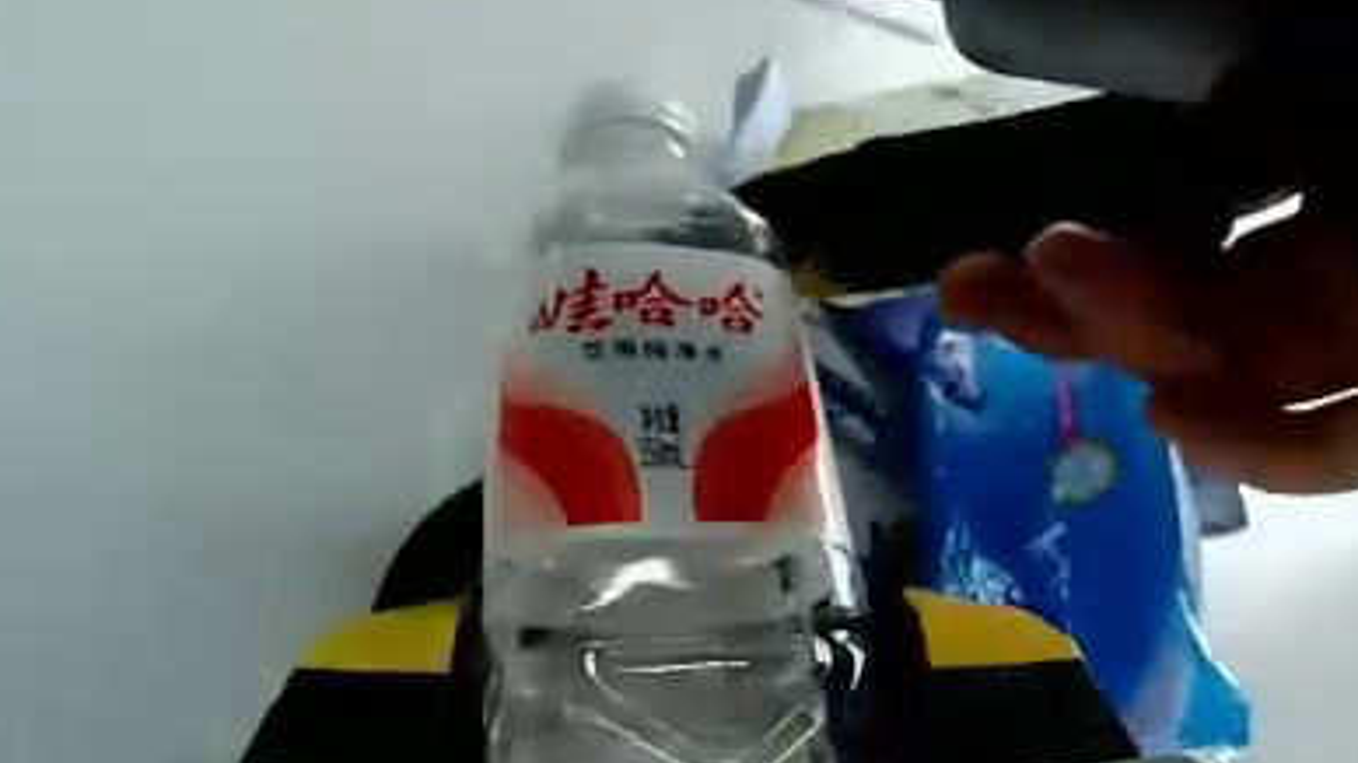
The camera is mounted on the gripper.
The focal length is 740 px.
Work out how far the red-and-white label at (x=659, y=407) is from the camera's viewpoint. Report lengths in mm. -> 99 millimetres
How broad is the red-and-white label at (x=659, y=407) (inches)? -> 1.8 inches
